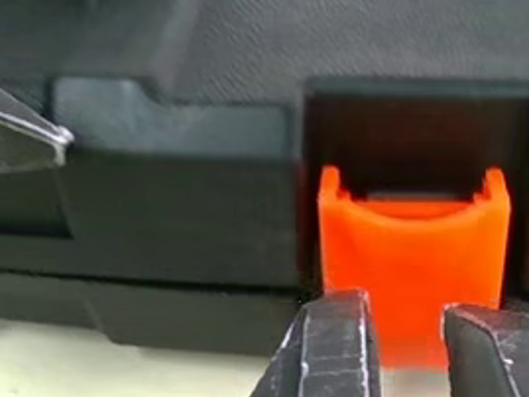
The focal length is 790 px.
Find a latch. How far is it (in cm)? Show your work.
Location: (411, 225)
Opposite edges: (320, 267), (503, 269)
Size in the image = √((503 - 320)² + (269 - 267)²) = 183 px
Physical size ≈ 2.8 cm
Distance from the camera = focal length · physical size / size in the image = 790 · 2.8 / 183 = 12.1 cm
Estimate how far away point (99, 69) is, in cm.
12.0
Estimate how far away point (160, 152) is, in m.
0.12
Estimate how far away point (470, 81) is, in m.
0.12
